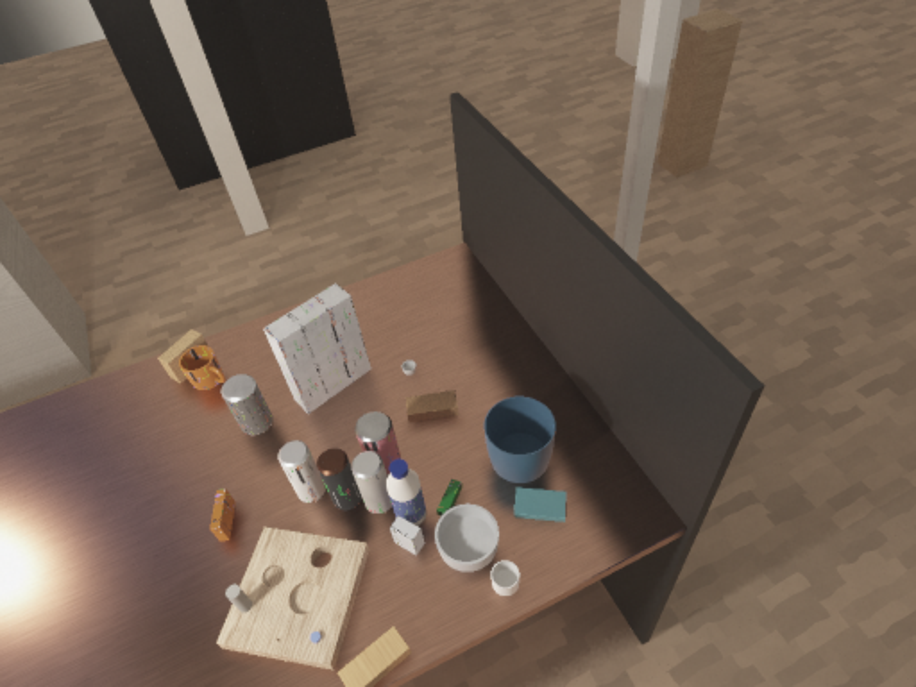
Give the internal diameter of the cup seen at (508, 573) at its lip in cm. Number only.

4.2

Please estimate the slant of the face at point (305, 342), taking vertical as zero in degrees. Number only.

0

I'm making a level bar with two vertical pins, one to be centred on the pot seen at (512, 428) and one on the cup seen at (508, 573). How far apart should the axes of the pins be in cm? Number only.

23.9

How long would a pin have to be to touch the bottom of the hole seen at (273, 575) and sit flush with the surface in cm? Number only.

0.7

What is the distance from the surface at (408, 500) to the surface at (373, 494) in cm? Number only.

7.4

